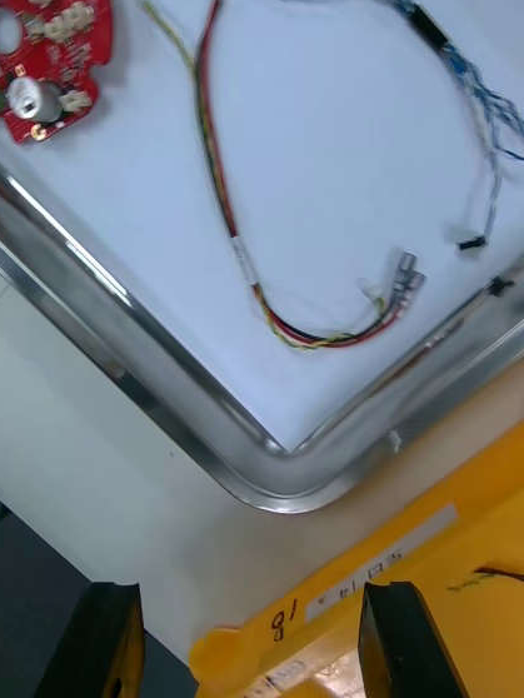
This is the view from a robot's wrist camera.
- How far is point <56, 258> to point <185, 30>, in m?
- Approx. 0.115 metres.
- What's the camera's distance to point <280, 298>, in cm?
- Approx. 23.5 centimetres.
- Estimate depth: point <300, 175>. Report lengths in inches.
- Approx. 8.6 inches.
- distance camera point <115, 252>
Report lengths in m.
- Approx. 0.236 metres.
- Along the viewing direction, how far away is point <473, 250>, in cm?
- Approx. 22.1 centimetres.
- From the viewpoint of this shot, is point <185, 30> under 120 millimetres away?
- No.
